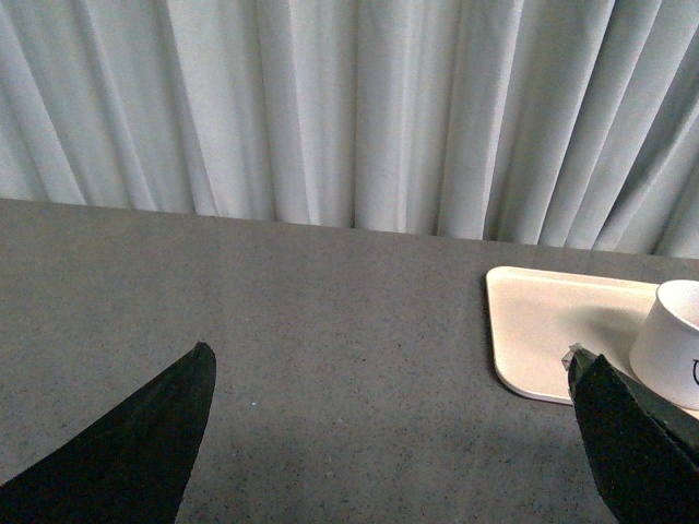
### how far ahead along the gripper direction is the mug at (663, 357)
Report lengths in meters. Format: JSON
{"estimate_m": 0.208}

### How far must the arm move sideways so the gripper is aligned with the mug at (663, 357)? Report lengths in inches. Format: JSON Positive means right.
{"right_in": 10.4}

